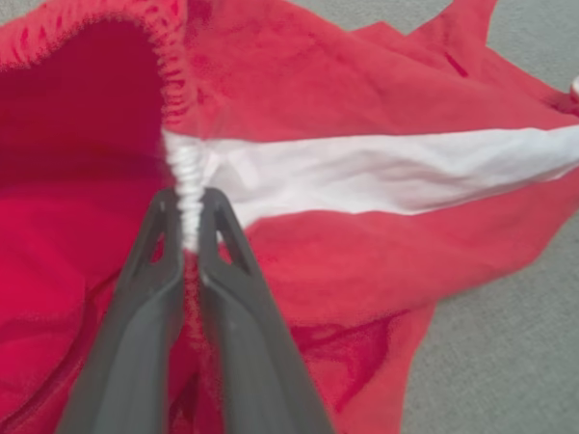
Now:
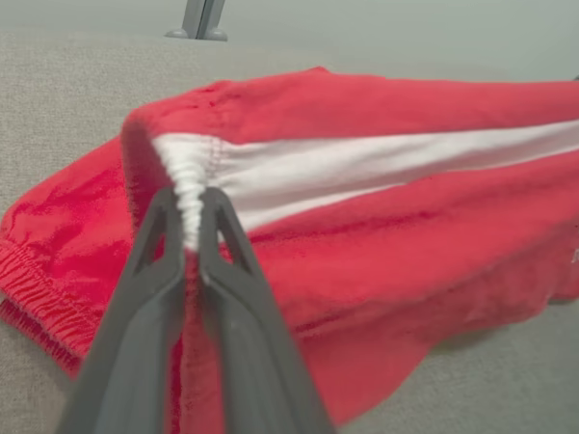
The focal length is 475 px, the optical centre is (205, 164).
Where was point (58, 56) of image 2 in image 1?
out of view
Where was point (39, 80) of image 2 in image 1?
out of view
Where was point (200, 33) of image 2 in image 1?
out of view
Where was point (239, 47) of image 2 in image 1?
out of view
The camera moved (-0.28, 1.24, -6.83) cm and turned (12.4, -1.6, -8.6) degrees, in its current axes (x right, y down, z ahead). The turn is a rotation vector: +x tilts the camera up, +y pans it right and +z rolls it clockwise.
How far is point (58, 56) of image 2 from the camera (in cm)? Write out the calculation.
In image 1: out of view, so can't triangulate
Depth ≈ 37.6 cm
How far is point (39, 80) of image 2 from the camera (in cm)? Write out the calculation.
In image 1: out of view, so can't triangulate
Depth ≈ 33.8 cm
